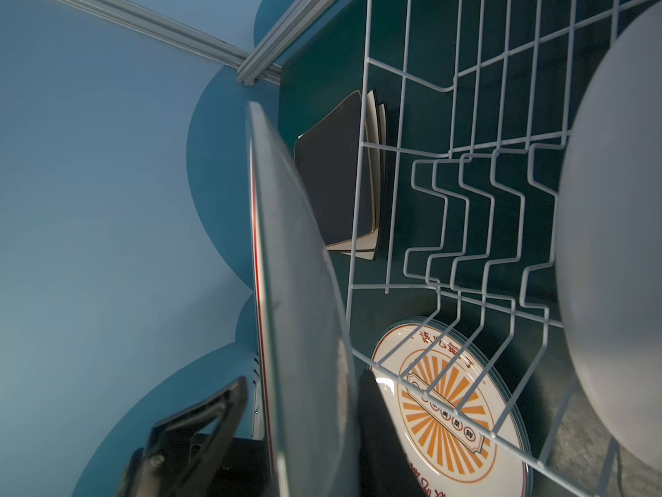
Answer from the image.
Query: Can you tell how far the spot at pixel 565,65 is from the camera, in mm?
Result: Roughly 217 mm.
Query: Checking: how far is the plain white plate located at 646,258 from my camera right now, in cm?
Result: Roughly 9.1 cm.
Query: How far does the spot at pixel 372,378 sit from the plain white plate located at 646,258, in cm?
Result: Roughly 9.9 cm.
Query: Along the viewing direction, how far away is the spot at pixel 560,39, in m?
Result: Roughly 0.219 m.
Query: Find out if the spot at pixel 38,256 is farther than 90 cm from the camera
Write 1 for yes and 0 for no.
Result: 0
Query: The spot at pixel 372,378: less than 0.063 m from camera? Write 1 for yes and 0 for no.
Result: 0
